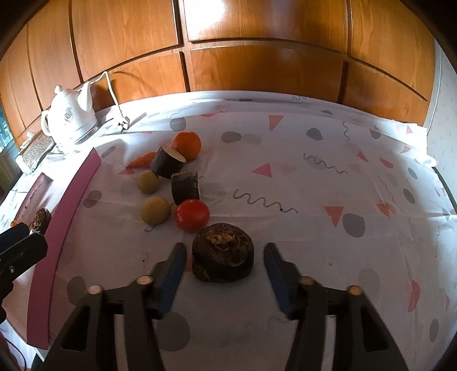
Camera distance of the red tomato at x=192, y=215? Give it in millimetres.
142 millimetres.
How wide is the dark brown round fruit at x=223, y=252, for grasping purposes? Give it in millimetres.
44 millimetres.
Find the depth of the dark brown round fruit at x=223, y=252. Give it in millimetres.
114 millimetres.
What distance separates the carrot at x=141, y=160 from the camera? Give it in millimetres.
213 millimetres.
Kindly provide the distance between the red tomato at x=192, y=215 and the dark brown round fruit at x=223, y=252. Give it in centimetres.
4.4 centimetres.
